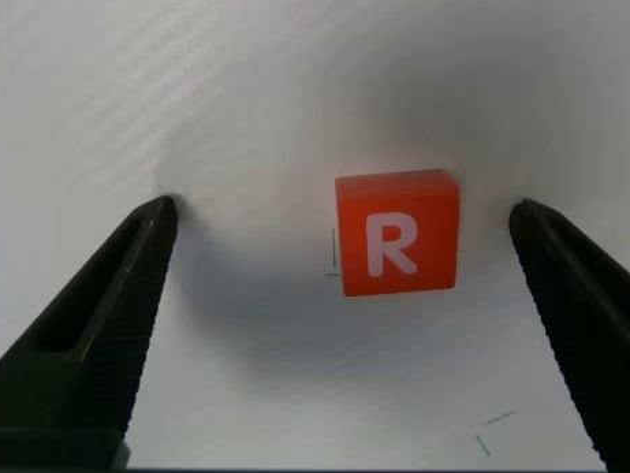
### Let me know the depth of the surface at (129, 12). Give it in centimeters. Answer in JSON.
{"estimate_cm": 10.2}

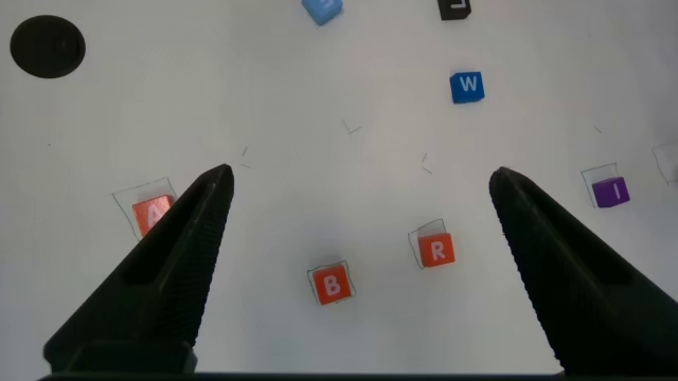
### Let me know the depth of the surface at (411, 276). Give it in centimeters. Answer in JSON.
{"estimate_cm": 34.9}

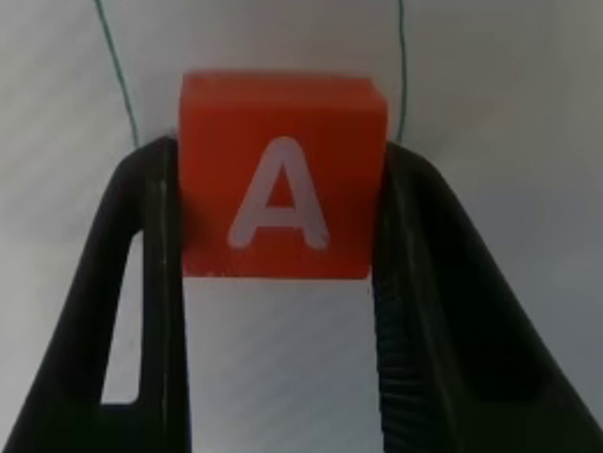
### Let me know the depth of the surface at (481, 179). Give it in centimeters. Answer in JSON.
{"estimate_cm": 13.2}

